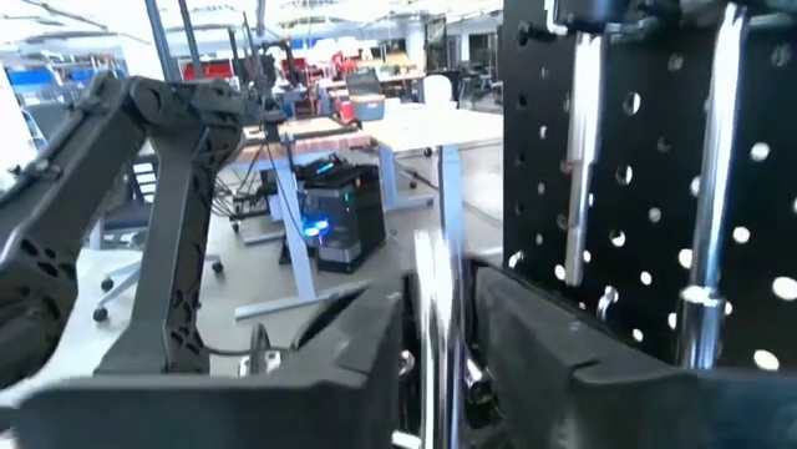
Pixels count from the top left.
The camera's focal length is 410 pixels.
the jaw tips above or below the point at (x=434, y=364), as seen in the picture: above
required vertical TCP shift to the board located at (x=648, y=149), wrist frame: 1.2 inches up
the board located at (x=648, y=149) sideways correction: 3.0 inches right
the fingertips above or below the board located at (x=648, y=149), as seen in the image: below
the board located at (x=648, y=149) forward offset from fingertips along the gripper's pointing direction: 1.6 inches
